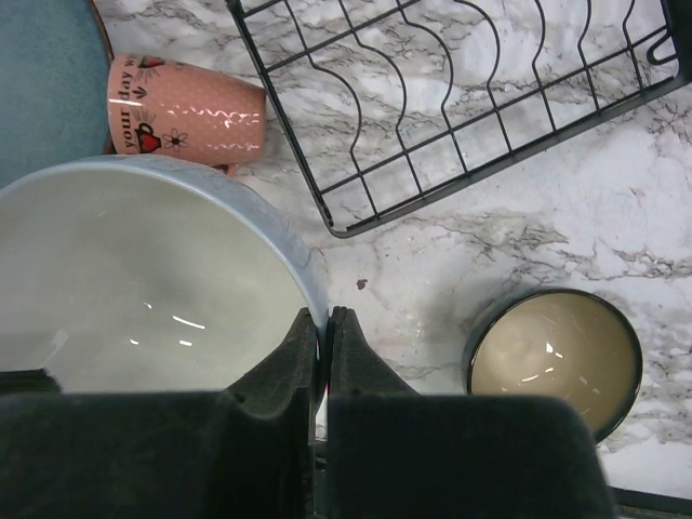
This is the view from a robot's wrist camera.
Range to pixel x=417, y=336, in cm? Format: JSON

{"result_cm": 34.8}

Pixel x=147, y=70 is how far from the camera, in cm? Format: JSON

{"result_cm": 24.7}

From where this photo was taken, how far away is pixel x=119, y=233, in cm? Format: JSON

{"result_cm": 16.0}

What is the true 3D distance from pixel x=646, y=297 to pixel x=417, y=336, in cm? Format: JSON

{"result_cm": 19.7}

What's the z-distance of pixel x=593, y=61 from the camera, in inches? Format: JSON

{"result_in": 12.6}

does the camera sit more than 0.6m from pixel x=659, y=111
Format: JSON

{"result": false}

